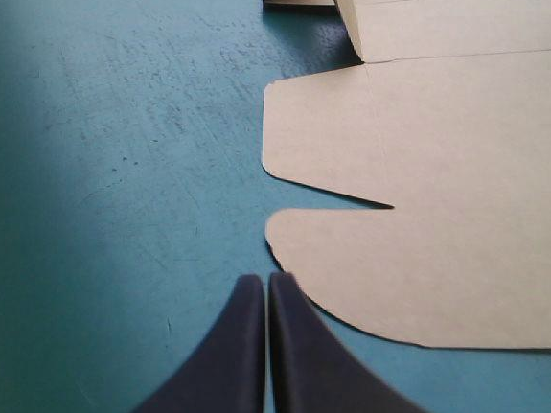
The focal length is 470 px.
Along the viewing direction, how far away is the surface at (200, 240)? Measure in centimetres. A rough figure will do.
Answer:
I'd estimate 33 cm.
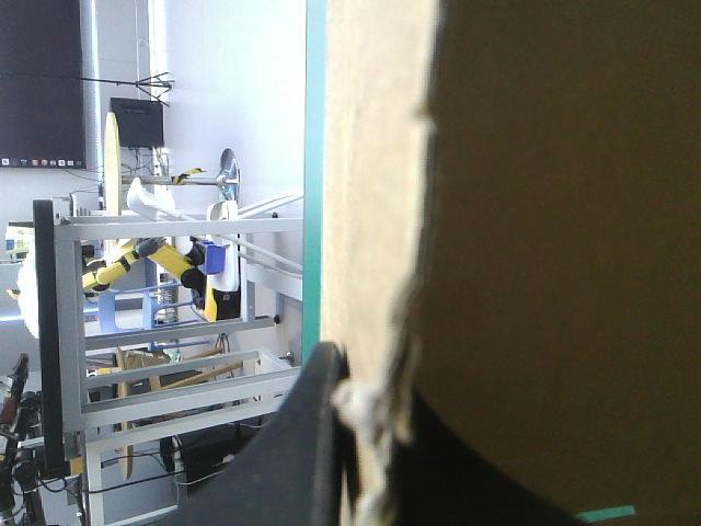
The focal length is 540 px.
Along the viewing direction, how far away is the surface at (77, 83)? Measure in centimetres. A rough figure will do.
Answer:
I'd estimate 428 cm.
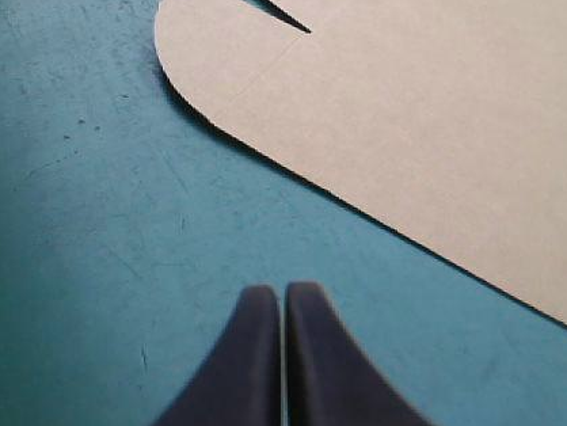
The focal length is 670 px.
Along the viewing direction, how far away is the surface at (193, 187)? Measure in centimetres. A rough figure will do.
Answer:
I'd estimate 35 cm.
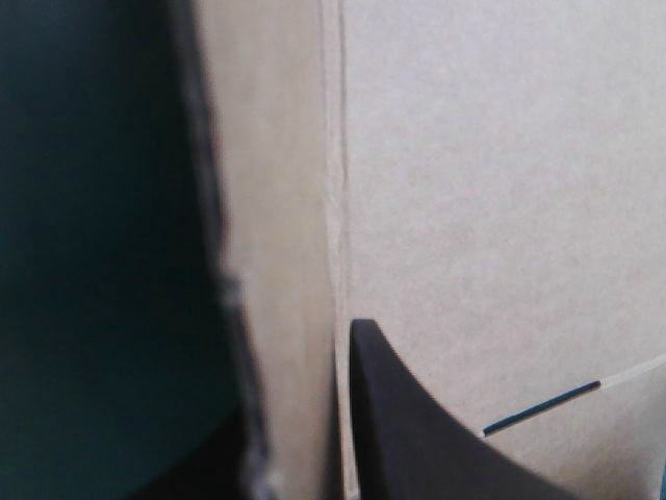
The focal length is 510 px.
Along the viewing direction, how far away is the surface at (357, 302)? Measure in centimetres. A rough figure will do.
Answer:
I'd estimate 15 cm.
